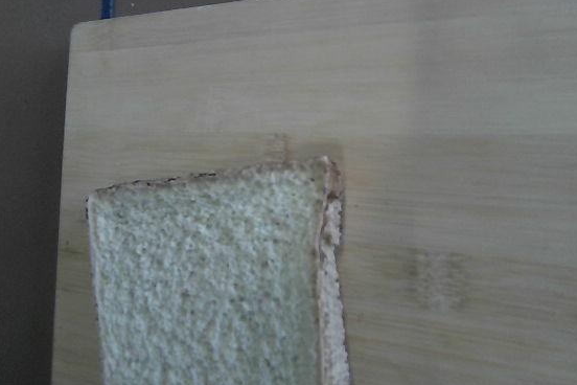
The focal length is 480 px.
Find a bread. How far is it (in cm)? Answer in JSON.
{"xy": [216, 287], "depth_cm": 16.4}
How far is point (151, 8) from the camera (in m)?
0.237
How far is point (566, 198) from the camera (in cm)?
14.6
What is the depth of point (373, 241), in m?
0.171
